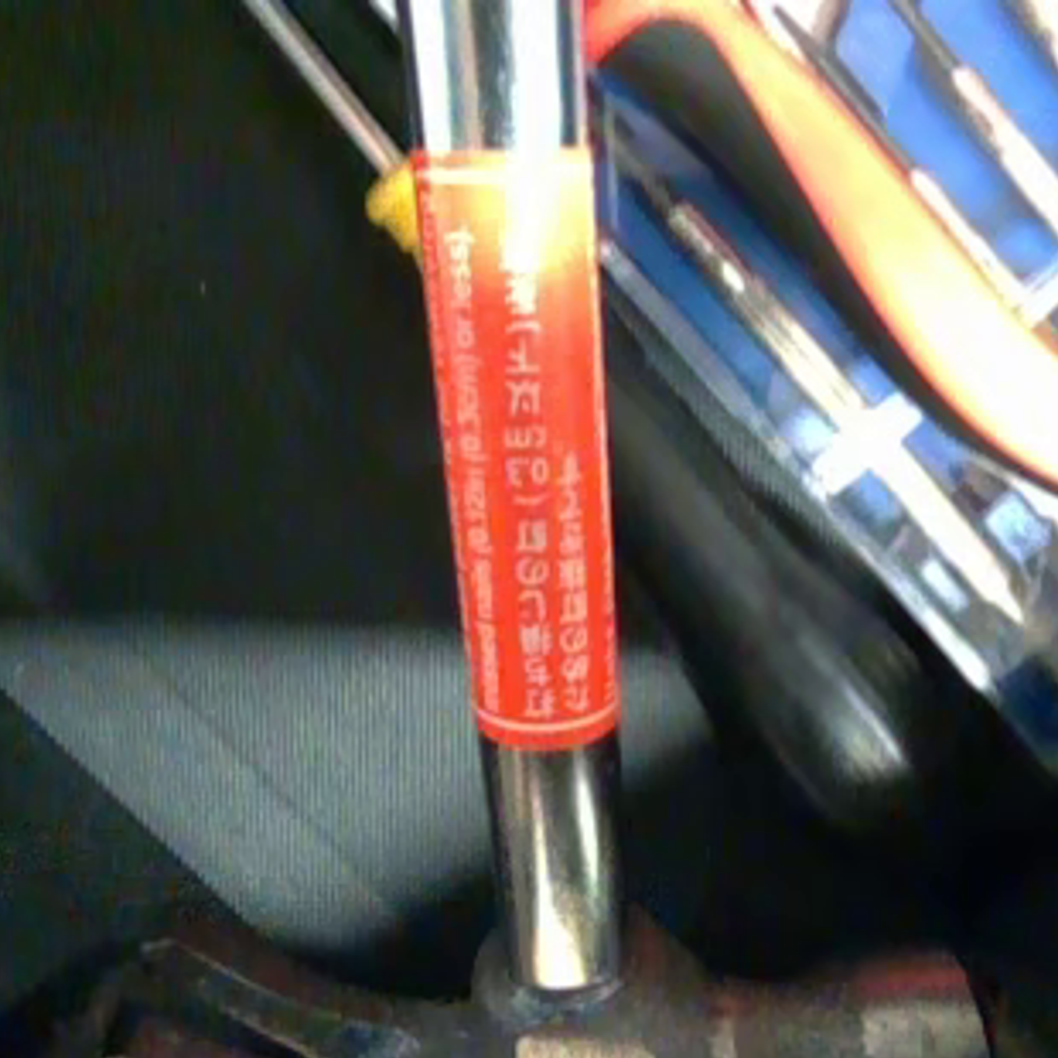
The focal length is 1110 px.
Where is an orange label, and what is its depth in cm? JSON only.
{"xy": [510, 226], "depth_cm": 5.8}
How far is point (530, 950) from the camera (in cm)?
7.9
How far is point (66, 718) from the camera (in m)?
0.14
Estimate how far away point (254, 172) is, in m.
0.12
